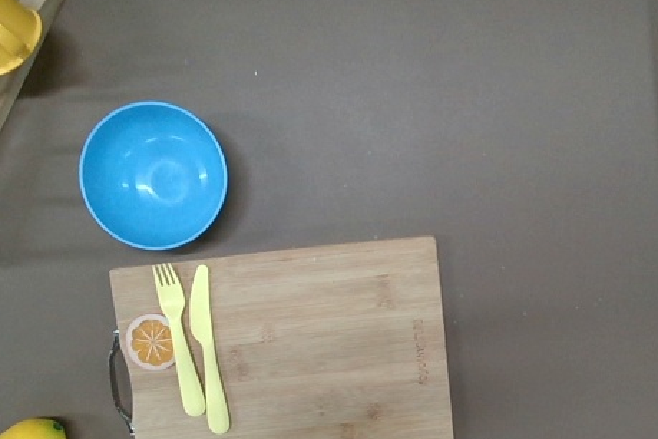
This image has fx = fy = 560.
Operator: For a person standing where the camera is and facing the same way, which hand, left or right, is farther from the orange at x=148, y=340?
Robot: Right.
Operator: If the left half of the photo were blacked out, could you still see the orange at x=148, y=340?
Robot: No.
